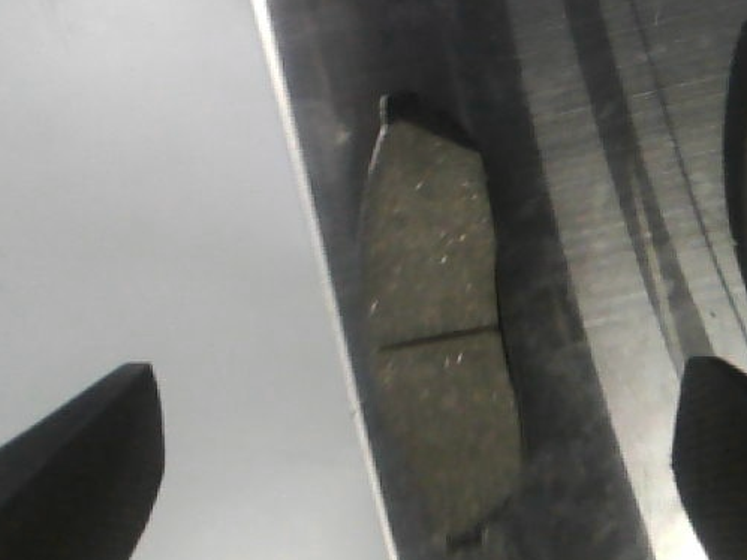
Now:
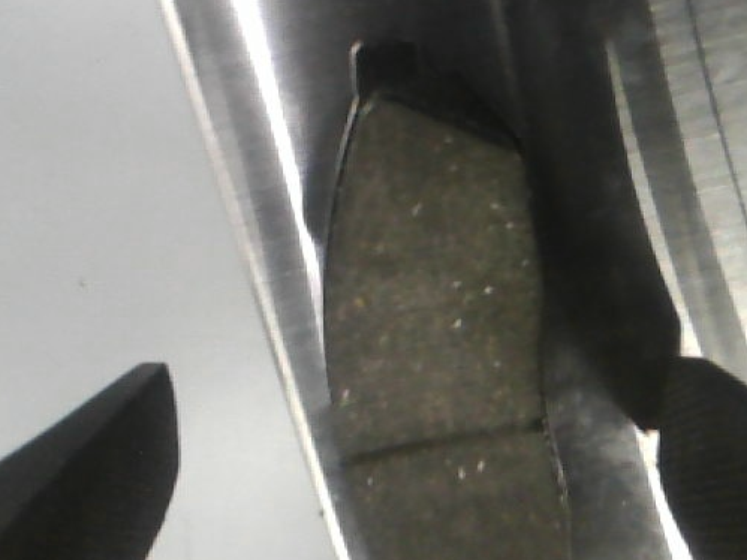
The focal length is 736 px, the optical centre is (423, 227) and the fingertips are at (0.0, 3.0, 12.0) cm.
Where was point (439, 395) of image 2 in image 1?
[432, 307]
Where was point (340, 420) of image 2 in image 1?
[370, 323]
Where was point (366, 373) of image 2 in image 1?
[387, 292]
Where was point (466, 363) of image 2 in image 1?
[449, 285]
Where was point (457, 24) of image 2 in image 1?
[444, 83]
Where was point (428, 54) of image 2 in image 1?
[427, 100]
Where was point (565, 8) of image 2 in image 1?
[509, 73]
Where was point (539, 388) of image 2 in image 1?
[497, 305]
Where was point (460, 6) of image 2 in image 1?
[446, 73]
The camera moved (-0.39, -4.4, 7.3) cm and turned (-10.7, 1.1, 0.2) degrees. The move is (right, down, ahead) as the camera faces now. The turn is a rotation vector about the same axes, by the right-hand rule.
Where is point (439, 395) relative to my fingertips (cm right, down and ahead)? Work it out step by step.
Match in image 1: (432, 307)
Lens distortion: small
With the camera's turn undone = (432, 307) rotated by (10.7, -1.1, -0.2) degrees = (418, 169)
Disparity in y = 169 - 395 = -226 px
Pixels from centre = 169 - 227 = -58 px
Depth = (focal length × move down - pixels from centre × move ahead) / disparity = (736 × (-4.4) - (-58) × 7.3) / (-226) = (-3238.4 - (-423.4)) / (-226) = -2815 / (-226) = 12.5 cm
Right of the camera = (x - centre x) × depth / focal length = (439 - 423) × 12.5 / 736 = 0.3 cm
Down from the camera = (y - centre y) × depth / focal length = (395 - 227) × 12.5 / 736 = 2.9 cm
Offset = (right, down, depth) - fingertips = (0.3, 2.9, 12.5) - (0.0, 3.0, 12.0) = (0.3, -0.1, 0.5) cm
Would the fingertips close on that exact spot? yes
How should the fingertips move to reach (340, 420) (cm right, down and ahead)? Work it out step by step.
Match in image 1: (370, 323)
Lens distortion: small
With the camera's turn undone = (370, 323) rotated by (10.7, -1.1, -0.2) degrees = (356, 185)
Disparity in y = 185 - 420 = -235 px
Pixels from centre = 185 - 227 = -42 px
Depth = (focal length × move down - pixels from centre × move ahead) / disparity = (736 × (-4.4) - (-42) × 7.3) / (-235) = (-3238.4 - (-306.6)) / (-235) = -2931.8 / (-235) = 12.5 cm
Right of the camera = (x - centre x) × depth / focal length = (340 - 423) × 12.5 / 736 = -1.4 cm
Down from the camera = (y - centre y) × depth / focal length = (420 - 227) × 12.5 / 736 = 3.3 cm
Offset = (right, down, depth) - fingertips = (-1.4, 3.3, 12.5) - (0.0, 3.0, 12.0) = (-1.4, 0.3, 0.5) cm
Would the fingertips close on that exact spot? yes
